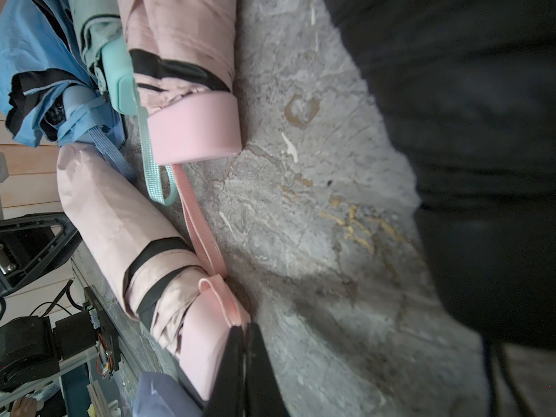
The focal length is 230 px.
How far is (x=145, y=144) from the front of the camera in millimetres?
119

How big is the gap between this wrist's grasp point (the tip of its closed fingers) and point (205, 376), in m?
0.03

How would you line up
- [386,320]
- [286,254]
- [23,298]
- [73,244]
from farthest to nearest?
[23,298], [73,244], [286,254], [386,320]

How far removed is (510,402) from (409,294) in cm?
2.9

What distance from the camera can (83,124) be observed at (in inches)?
7.13

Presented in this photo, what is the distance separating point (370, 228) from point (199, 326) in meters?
0.09

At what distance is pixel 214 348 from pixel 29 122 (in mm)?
239

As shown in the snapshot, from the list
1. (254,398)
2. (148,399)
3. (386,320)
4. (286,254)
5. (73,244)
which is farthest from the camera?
(73,244)

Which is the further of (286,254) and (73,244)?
(73,244)

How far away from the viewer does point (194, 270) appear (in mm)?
127

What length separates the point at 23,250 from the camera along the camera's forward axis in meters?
0.19

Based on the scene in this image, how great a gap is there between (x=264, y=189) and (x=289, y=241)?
0.02 meters

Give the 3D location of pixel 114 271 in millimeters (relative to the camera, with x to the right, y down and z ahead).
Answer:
(-102, 37, 133)

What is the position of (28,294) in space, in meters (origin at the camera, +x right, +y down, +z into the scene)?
(-0.633, 0.204, 0.512)

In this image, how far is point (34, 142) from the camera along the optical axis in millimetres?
199

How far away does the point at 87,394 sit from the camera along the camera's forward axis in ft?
1.93

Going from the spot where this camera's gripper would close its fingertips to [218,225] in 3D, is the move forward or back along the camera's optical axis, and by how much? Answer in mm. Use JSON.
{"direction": "forward", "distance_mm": 37}

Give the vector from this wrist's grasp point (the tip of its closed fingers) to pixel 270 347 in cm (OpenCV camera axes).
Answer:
(0.8, 1.6, 2.5)

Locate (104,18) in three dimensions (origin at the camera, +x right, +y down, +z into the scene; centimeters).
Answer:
(-9.3, -9.5, 11.2)

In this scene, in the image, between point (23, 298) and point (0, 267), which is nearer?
point (0, 267)

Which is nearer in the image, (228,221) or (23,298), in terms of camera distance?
(228,221)

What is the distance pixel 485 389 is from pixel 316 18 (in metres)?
0.11

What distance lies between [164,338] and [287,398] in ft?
0.23

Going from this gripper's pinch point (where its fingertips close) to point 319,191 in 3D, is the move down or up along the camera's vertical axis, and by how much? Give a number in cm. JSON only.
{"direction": "up", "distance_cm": 5.6}

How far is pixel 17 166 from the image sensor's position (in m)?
0.46

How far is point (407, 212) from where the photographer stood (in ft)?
0.24

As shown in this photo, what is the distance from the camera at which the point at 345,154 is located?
82 mm
